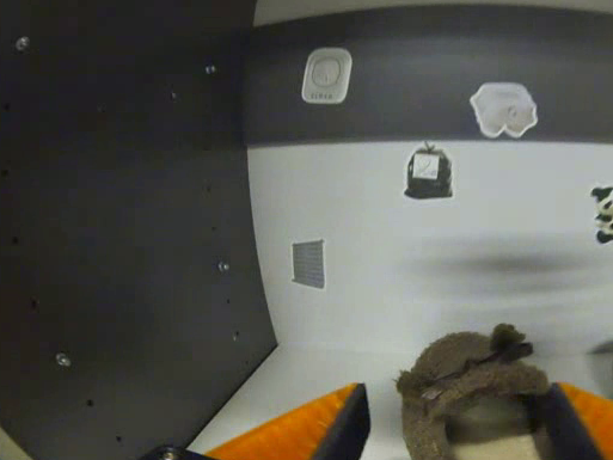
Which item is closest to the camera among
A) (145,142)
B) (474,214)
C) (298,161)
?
(145,142)

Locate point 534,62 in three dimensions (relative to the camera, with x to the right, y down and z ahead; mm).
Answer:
(138, -129, 195)

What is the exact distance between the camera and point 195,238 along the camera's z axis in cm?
25.5

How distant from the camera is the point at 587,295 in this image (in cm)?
22.7

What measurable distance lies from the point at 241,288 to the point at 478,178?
205 mm

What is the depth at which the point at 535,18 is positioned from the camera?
18.5 centimetres

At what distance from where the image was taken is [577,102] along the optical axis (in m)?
0.190

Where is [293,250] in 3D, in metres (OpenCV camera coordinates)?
(-0.011, 0.018, 0.312)

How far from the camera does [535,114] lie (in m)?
0.205

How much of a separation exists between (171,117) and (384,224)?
170 millimetres

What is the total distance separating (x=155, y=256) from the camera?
21.9 centimetres

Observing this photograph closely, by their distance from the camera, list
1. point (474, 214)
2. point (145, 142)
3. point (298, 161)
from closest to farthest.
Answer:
point (145, 142), point (474, 214), point (298, 161)

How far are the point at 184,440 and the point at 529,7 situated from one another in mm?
405

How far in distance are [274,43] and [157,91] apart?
0.360ft

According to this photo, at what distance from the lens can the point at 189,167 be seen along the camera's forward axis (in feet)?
0.803

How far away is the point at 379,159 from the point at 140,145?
0.160 meters

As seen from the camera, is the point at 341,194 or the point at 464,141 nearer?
the point at 464,141

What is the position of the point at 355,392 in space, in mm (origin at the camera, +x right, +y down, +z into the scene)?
(15, 73, 140)

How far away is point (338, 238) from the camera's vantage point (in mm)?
292

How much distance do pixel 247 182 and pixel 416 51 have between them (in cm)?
17.0

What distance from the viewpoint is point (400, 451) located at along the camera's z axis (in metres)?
0.199

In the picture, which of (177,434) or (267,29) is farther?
(267,29)

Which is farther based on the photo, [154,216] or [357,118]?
[357,118]
